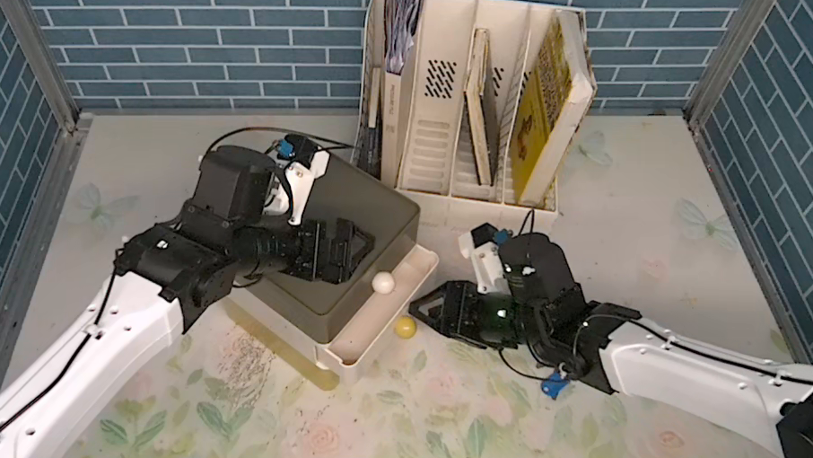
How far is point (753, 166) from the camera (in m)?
1.11
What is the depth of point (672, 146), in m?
1.21
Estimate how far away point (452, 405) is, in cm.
89.1
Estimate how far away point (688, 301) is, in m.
0.99
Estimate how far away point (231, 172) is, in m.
0.58
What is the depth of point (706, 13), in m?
1.11
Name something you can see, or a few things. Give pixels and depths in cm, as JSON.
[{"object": "white file organizer rack", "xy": [465, 102], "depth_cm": 99.7}, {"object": "yellow cover book", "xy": [560, 95], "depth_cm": 92.1}, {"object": "blue spine book", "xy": [380, 142], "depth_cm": 94.6}]
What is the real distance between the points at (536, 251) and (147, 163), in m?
0.73
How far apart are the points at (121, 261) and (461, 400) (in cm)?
54.1
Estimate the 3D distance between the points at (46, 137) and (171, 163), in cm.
24.9
